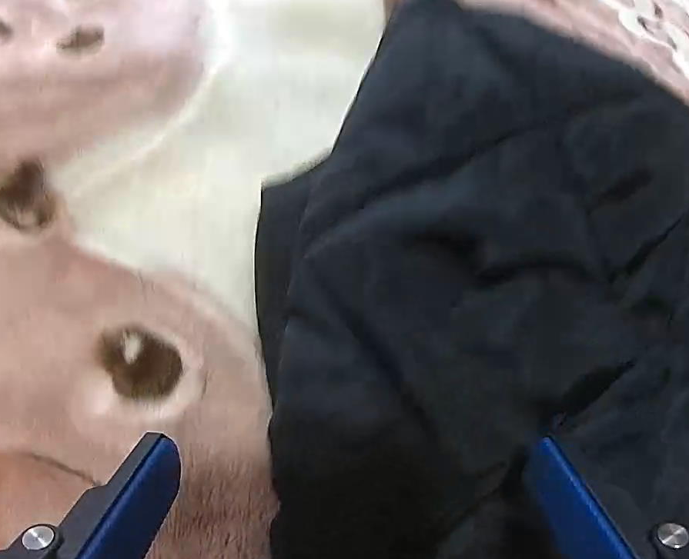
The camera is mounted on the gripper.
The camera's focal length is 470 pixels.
Input: Who's closer to the camera, the surface at (122, 107) or the surface at (253, 503)?
[A] the surface at (253, 503) [B] the surface at (122, 107)
Output: A
Input: what depth is the surface at (31, 418) at
[A] 17 centimetres [B] 34 centimetres [C] 8 centimetres [D] 69 centimetres
Output: A
Input: For the surface at (187, 557) and the surface at (177, 330), which is farther from the camera?
[A] the surface at (177, 330) [B] the surface at (187, 557)
Output: A
Input: Could you estimate how far the surface at (128, 263) is from the camera?
[A] 20 centimetres [B] 14 centimetres
Output: A
Input: How far away does the surface at (134, 366) sit from the point where this was shot?
[A] 5 centimetres [B] 10 centimetres [C] 37 centimetres [D] 19 centimetres
Output: D
